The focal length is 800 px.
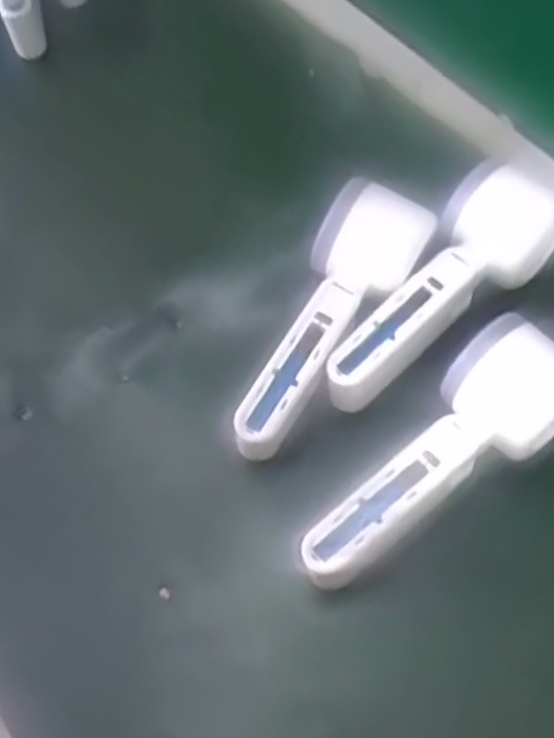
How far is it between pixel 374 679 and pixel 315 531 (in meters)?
0.08

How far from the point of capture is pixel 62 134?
646 mm

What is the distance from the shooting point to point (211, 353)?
462 millimetres

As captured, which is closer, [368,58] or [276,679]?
[276,679]

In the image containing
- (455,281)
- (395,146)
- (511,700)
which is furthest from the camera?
(395,146)

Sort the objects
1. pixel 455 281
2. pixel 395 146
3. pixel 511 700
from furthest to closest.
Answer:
pixel 395 146 → pixel 455 281 → pixel 511 700

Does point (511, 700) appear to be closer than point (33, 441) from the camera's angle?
Yes

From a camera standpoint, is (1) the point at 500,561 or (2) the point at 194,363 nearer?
(1) the point at 500,561

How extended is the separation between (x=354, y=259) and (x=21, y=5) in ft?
1.03

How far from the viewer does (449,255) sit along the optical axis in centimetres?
42.5

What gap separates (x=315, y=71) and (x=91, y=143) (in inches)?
8.33

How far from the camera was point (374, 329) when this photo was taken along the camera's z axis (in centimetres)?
41.4

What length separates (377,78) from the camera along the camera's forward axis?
0.54 m

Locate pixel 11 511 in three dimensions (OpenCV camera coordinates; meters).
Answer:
(-0.141, 0.076, 0.423)

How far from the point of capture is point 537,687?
0.37 m

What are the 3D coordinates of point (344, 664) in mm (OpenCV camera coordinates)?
(33, 143, 386)

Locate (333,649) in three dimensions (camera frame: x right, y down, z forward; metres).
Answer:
(0.028, 0.137, 0.390)

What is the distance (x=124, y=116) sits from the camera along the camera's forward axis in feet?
2.23

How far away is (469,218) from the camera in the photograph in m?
0.44

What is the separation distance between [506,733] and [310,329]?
0.21m

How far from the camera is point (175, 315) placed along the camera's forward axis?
0.47m

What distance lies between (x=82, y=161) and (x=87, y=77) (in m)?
0.07

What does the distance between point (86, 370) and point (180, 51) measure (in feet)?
1.16
